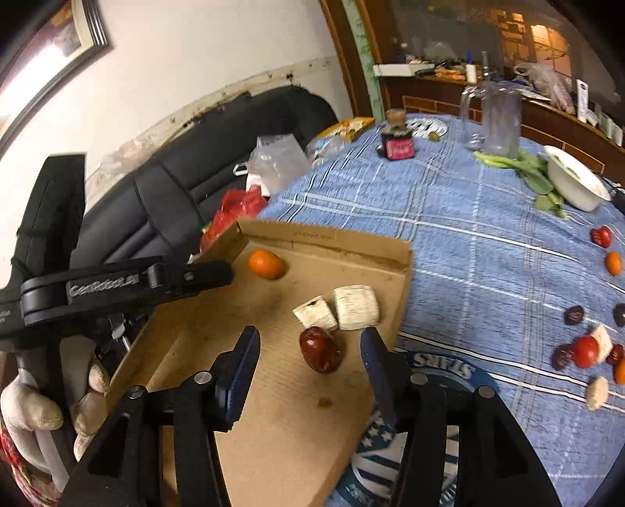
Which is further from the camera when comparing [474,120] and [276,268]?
[474,120]

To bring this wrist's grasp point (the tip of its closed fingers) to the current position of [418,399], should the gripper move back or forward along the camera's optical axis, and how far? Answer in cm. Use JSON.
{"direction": "back", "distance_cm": 6.6}

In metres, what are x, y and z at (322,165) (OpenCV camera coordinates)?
(0.023, -0.184, 0.394)

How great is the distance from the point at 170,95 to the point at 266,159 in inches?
29.58

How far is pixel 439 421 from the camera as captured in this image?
5.2cm

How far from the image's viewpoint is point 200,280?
0.14 m

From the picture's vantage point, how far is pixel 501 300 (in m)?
0.17

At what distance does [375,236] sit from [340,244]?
0.04m

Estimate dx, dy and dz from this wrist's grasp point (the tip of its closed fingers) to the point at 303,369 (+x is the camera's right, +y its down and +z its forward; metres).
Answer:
(-0.005, 0.043, 0.049)

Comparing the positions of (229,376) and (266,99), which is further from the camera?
(266,99)

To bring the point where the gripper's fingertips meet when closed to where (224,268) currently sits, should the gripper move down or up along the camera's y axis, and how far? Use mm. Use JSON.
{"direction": "up", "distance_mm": 37}

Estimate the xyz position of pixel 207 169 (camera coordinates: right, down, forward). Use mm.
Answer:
(-431, -423, 892)

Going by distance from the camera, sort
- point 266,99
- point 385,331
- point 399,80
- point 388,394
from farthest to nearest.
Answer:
1. point 266,99
2. point 399,80
3. point 385,331
4. point 388,394

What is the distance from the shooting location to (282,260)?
262mm

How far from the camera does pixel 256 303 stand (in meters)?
0.23

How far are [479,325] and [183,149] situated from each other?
1114 mm

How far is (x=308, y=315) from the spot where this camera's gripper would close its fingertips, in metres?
0.05

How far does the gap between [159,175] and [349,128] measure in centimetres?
90.9

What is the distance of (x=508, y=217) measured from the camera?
21.6 cm

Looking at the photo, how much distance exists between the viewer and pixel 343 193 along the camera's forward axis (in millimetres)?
315

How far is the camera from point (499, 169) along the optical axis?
0.28 m

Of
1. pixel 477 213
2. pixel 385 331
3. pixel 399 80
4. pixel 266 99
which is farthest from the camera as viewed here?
pixel 266 99

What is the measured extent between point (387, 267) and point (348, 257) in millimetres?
41

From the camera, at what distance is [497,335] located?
0.15 meters

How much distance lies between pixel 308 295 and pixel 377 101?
4.731 ft

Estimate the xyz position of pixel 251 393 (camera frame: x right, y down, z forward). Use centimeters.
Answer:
(-4.6, 10.0, 17.0)

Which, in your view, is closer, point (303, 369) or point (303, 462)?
point (303, 462)
